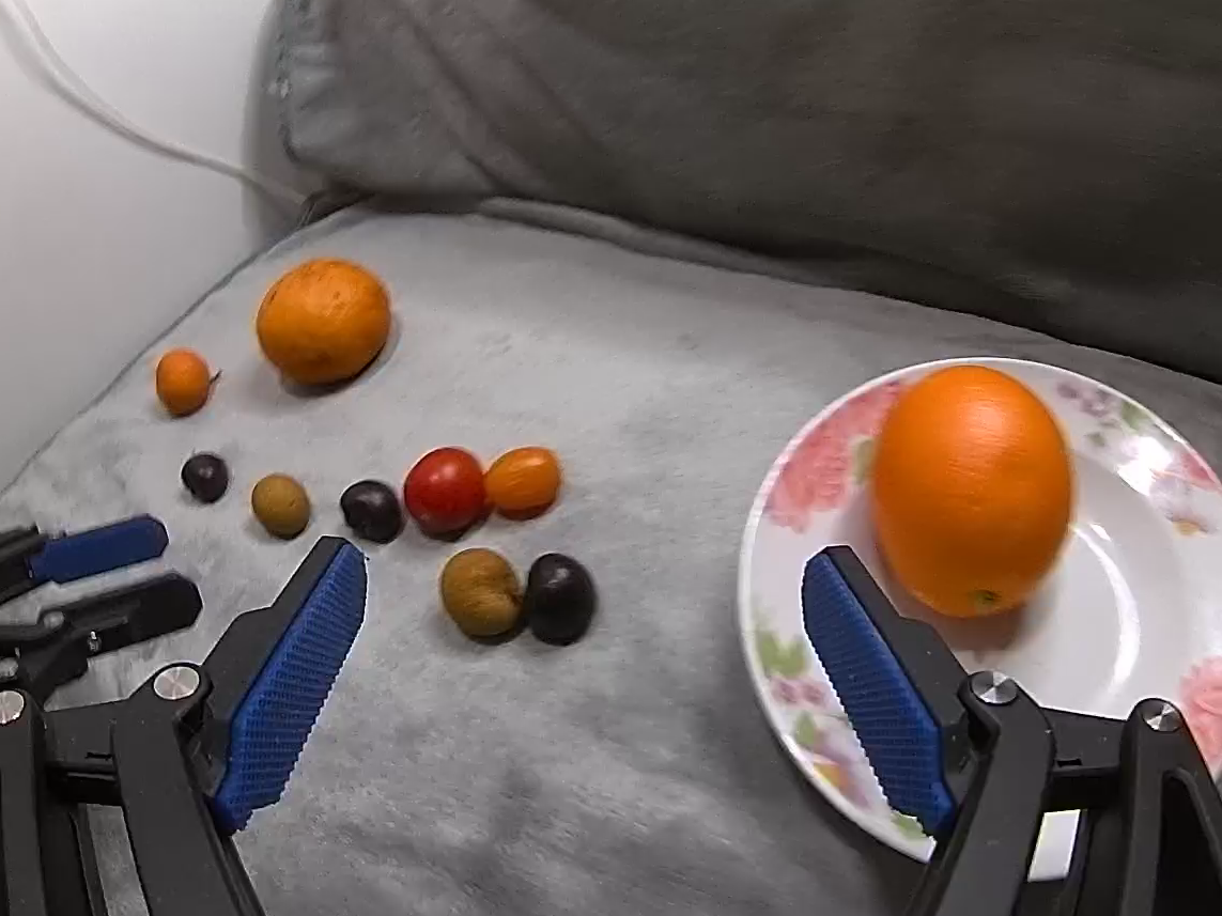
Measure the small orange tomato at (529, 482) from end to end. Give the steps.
Actual span ~ 2.8 cm
Edges: (484, 482), (560, 482)
Span in pixels = 560 - 484 = 76 px
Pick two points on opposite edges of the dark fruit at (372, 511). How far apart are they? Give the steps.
Actual span ~ 2.6 cm
Edges: (355, 485), (392, 540)
Span in pixels = sqrt((392 - 355)**2 + (540 - 485)**2) = 66 px
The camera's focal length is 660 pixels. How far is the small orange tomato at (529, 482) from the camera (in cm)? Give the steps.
Depth = focal length * actual span / span in pixels = 660 * 2.8 / 76 = 24.3 cm
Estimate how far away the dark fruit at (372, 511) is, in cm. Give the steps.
Depth = focal length * actual span / span in pixels = 660 * 2.6 / 66 = 26.0 cm
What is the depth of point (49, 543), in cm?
18.6
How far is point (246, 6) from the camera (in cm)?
39.7
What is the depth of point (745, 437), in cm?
24.9
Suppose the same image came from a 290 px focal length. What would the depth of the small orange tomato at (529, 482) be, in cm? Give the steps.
Depth = focal length * actual span / span in pixels = 290 * 2.8 / 76 = 10.7 cm
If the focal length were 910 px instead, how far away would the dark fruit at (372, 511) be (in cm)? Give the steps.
Depth = focal length * actual span / span in pixels = 910 * 2.6 / 66 = 35.8 cm
